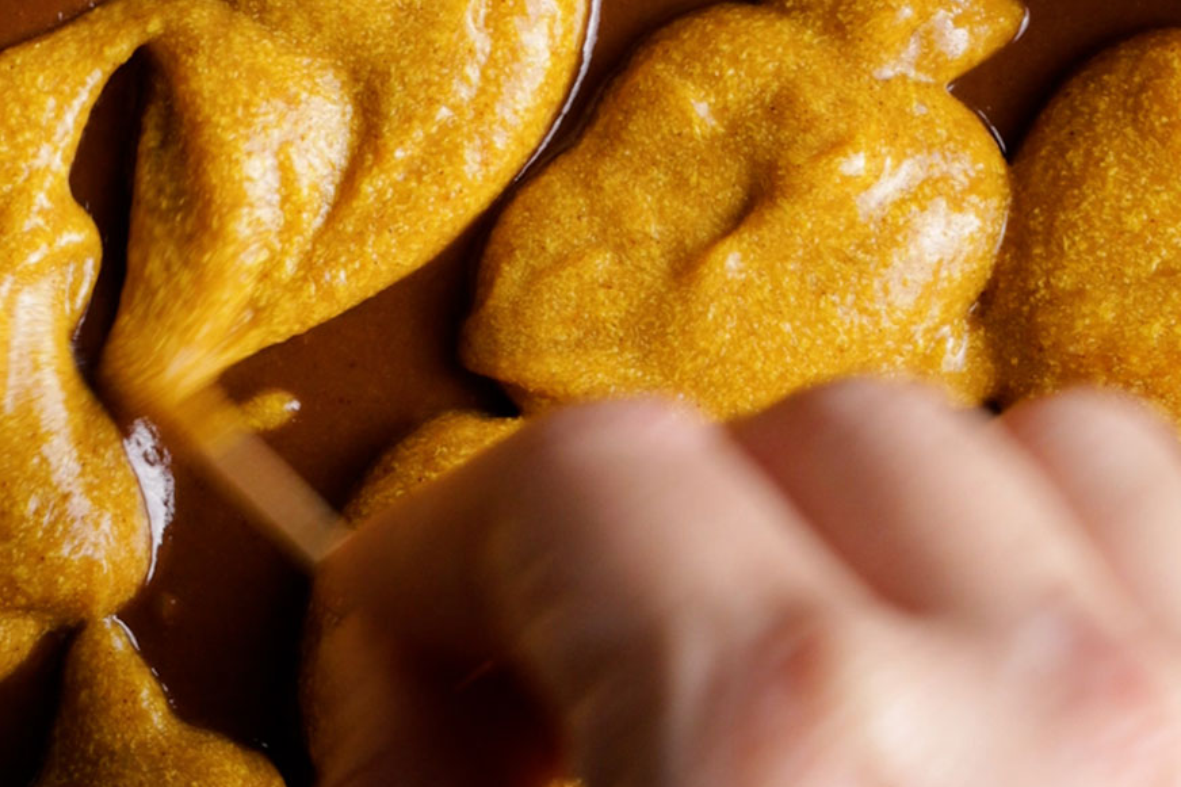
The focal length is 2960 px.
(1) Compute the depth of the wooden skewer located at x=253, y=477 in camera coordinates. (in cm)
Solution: Approximately 31.4 centimetres.
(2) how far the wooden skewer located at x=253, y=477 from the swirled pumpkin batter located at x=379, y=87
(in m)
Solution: The distance is about 0.044 metres.
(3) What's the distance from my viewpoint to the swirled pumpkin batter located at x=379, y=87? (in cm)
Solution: It's roughly 31.7 centimetres from the lens.
